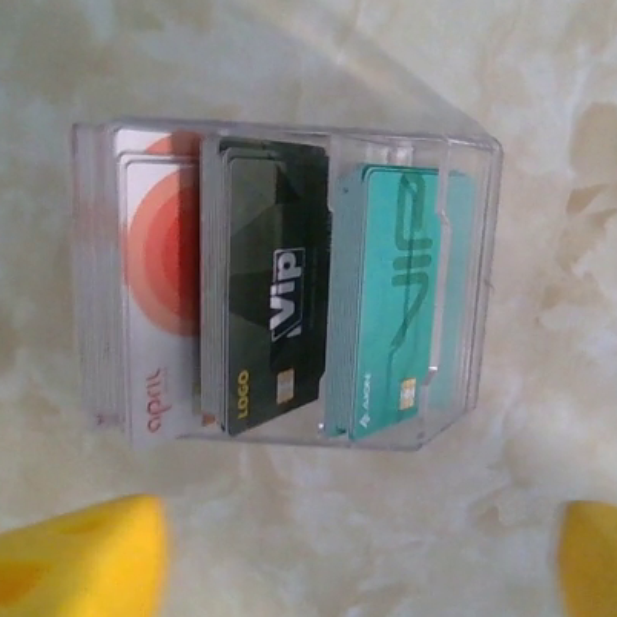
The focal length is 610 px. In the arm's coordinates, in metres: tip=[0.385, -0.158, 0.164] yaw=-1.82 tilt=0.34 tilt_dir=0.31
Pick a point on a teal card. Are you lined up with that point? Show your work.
Teal card: at (398, 296)
Going straight down, the gripper lands at: (424, 355)
Gap right in the image ~ -0.008 m
Gap up in the image ~ 0.021 m
Image right, in the arm's axes = (cos(yaw), sin(yaw)) = (cos(-1.82), sin(-1.82)) = (-0.247, -0.969)
Image up, in the arm's axes = (-sin(yaw), cos(yaw)) = (0.969, -0.247)
Move = gap right * image right + gap up * image up = -0.008 * (-0.247, -0.969) + 0.021 * (0.969, -0.247) = (0.022, 0.003) m
Goal = tip + move = (0.385, -0.158) + (0.022, 0.003) = (0.407, -0.155) m
Distance to move = sqrt(0.022**2 + 0.003**2) = 0.022 m
Lined up (within 0.02 m)? 0.022 >= 0.02, so no
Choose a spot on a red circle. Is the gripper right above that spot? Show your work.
Red circle: at (160, 296)
Going straight down, the gripper lands at: (424, 355)
Gap right in the image ~ -0.076 m
Gap up in the image ~ 0.023 m
Image right, in the arm's axes = (cos(yaw), sin(yaw)) = (cos(-1.82), sin(-1.82)) = (-0.247, -0.969)
Image up, in the arm's axes = (-sin(yaw), cos(yaw)) = (0.969, -0.247)
Move = gap right * image right + gap up * image up = -0.076 * (-0.247, -0.969) + 0.023 * (0.969, -0.247) = (0.041, 0.068) m
Goal = tip + move = (0.385, -0.158) + (0.041, 0.068) = (0.426, -0.090) m
Distance to move = sqrt(0.041**2 + 0.068**2) = 0.079 m
Lined up (within 0.02 m)? 0.079 >= 0.02, so no
